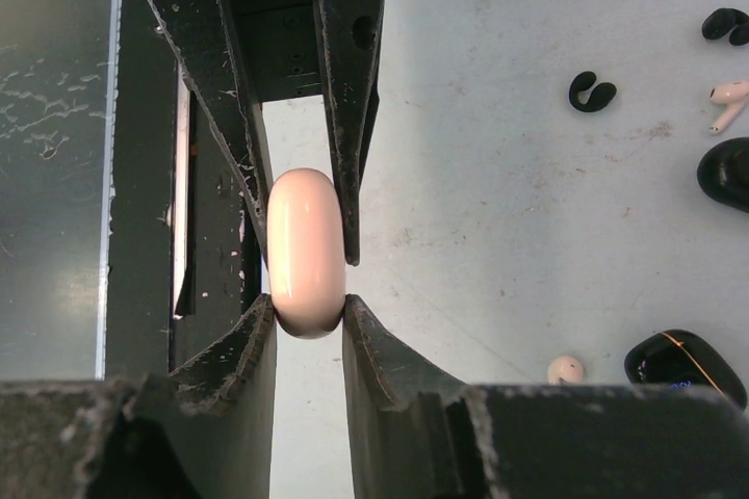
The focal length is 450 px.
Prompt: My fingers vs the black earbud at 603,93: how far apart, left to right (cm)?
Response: That's 18.5cm to the right.

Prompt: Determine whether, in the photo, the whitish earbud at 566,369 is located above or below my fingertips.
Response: In the photo, the whitish earbud at 566,369 is below the fingertips.

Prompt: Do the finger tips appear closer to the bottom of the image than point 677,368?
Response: No.

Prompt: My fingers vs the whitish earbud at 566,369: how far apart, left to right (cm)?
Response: That's 15.4cm to the right.

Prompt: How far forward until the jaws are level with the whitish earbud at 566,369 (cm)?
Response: That'd be 3.3cm.

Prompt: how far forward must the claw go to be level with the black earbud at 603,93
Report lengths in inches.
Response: Looks like 6.8in.

